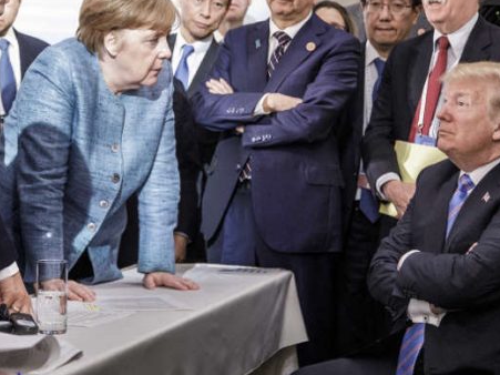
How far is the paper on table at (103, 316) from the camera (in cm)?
210.5
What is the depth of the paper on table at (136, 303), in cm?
225.8
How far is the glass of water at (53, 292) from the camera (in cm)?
189.9
